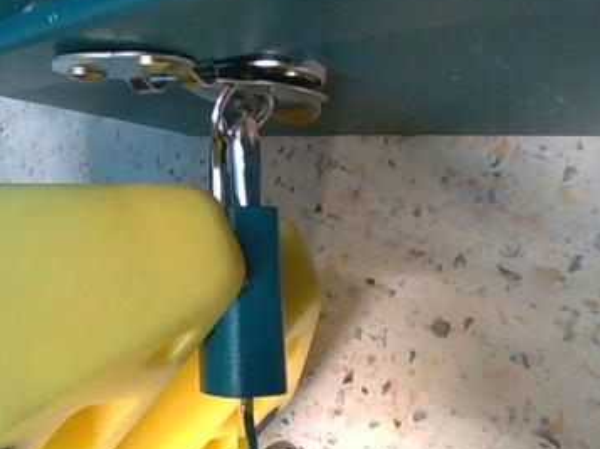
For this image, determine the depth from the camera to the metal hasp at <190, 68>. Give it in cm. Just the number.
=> 8.6
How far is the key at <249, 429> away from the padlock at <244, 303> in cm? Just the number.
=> 1.7
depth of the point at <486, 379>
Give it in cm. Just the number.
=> 11.0
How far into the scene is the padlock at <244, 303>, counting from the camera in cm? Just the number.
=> 8.5
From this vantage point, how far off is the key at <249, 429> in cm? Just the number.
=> 8.7
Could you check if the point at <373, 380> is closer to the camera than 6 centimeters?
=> No.
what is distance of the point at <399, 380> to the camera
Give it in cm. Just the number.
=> 12.1
